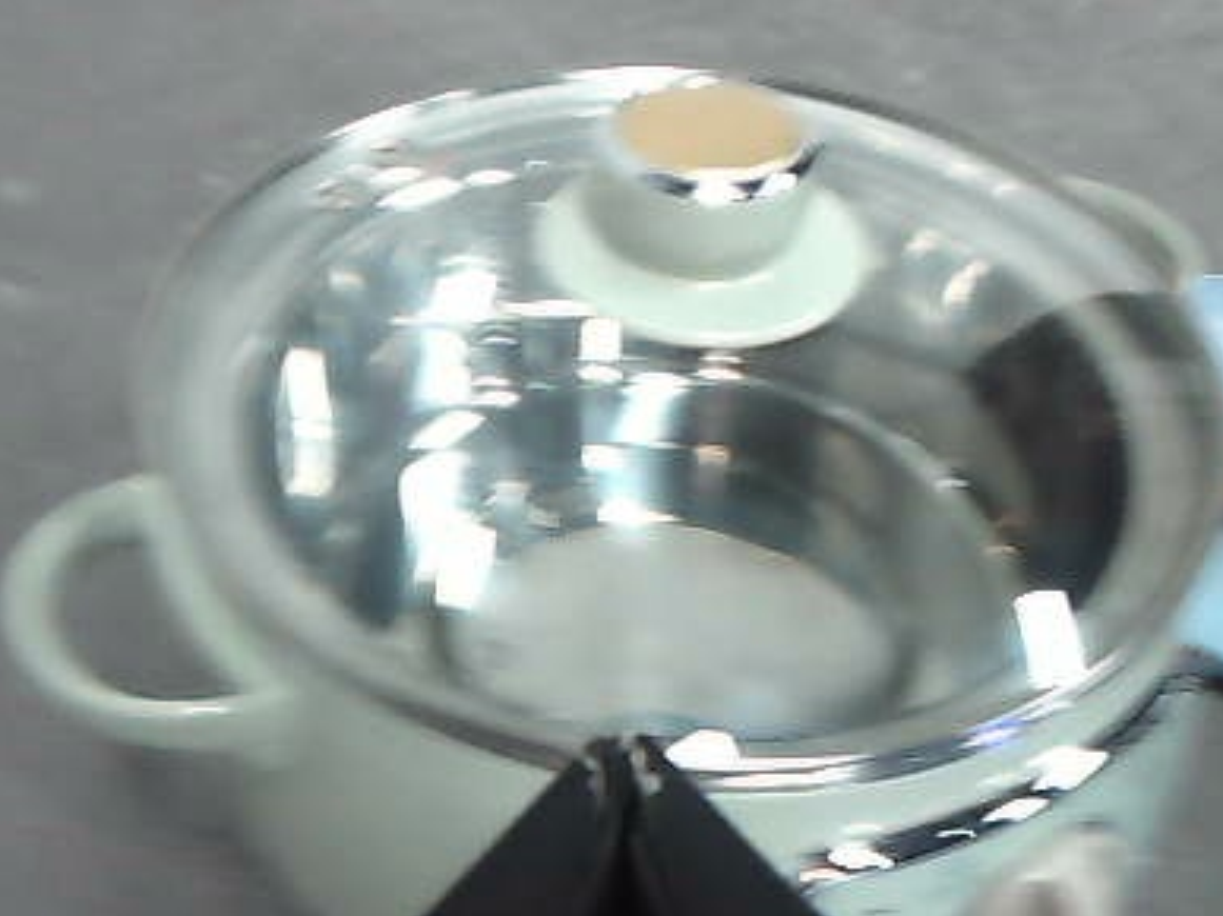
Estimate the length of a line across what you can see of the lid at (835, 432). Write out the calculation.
Actual size ≈ 23.7 cm
Endpoints: (142, 372), (1222, 466)
Size in pixels = √((1222 − 142)² + (466 − 372)²) = 1084 px
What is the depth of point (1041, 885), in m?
0.274
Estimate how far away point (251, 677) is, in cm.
28.7
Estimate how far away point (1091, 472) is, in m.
0.329
